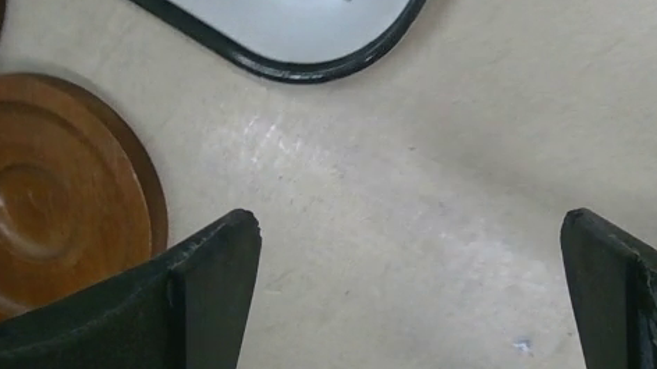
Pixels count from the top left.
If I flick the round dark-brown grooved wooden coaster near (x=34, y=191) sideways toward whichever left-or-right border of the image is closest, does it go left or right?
left

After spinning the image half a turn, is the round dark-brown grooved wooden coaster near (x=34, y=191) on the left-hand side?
no

